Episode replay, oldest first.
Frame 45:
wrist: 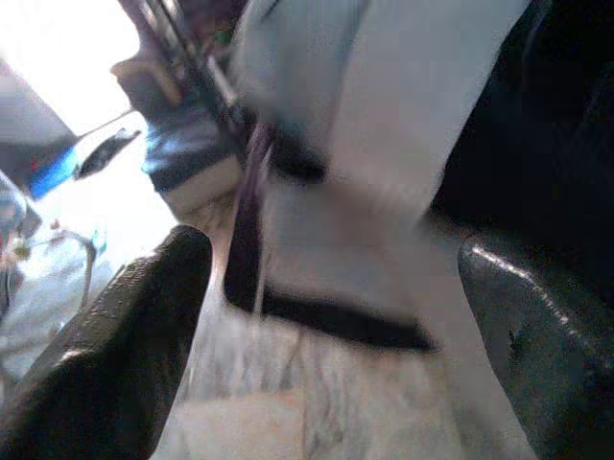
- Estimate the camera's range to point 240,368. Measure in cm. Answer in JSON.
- {"estimate_cm": 97.6}
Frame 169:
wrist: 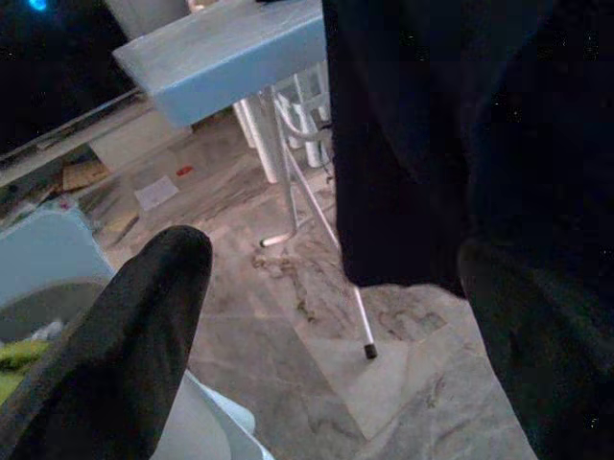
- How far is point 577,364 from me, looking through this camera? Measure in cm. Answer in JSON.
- {"estimate_cm": 6.0}
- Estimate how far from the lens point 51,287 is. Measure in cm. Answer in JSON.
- {"estimate_cm": 45.2}
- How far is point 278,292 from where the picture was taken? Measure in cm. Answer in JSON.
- {"estimate_cm": 119.6}
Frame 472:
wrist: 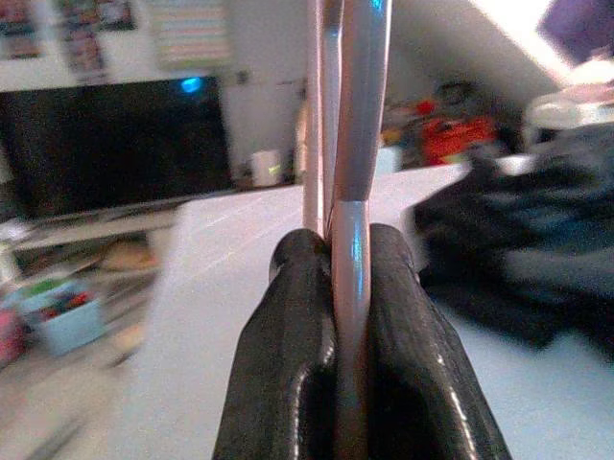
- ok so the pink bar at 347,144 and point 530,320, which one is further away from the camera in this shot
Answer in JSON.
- {"estimate": "point 530,320"}
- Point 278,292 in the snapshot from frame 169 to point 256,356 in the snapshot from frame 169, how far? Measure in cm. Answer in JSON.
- {"estimate_cm": 21.6}
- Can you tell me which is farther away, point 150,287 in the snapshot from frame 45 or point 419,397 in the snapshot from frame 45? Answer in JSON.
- {"estimate": "point 419,397 in the snapshot from frame 45"}
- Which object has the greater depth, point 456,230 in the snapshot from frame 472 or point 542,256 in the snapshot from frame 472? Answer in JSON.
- {"estimate": "point 456,230 in the snapshot from frame 472"}
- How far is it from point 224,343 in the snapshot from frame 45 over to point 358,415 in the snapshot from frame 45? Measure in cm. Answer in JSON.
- {"estimate_cm": 41.5}
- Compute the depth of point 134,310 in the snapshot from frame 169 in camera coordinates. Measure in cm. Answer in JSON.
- {"estimate_cm": 6.2}
